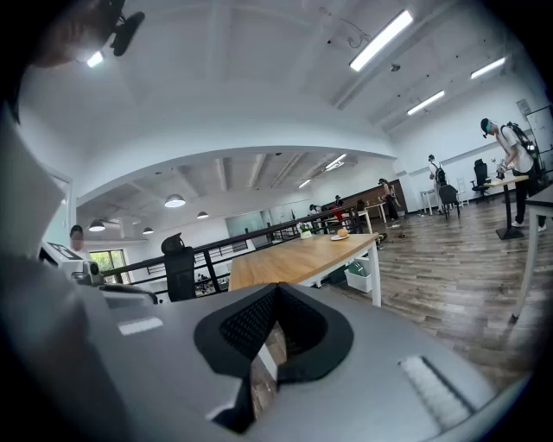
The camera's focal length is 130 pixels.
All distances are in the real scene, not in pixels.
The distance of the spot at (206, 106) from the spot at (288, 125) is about 5 ft.
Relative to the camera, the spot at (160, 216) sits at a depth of 16 ft.
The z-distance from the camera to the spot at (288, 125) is 6 ft.
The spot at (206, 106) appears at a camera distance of 5 ft.
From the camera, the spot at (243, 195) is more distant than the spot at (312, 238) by 16 ft.
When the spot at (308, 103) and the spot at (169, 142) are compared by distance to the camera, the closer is the spot at (169, 142).
